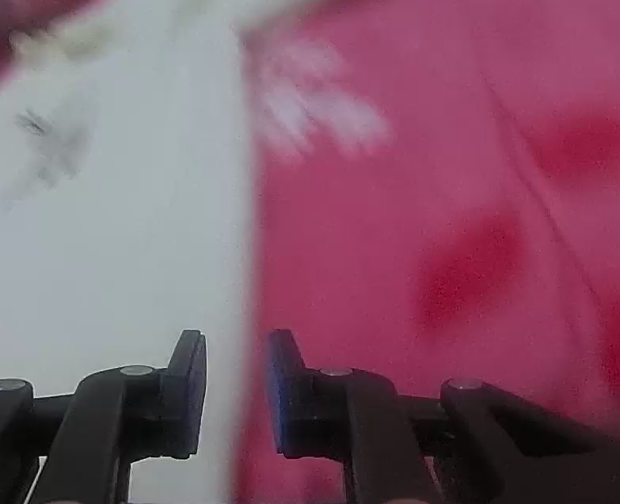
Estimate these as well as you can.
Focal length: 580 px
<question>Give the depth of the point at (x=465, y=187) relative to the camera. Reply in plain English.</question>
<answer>From the viewpoint of this photo, the point at (x=465, y=187) is 0.240 metres away.</answer>
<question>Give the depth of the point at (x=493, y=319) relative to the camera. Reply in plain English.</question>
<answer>From the viewpoint of this photo, the point at (x=493, y=319) is 0.200 metres away.</answer>
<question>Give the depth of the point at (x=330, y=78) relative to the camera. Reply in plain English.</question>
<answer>From the viewpoint of this photo, the point at (x=330, y=78) is 0.338 metres away.</answer>
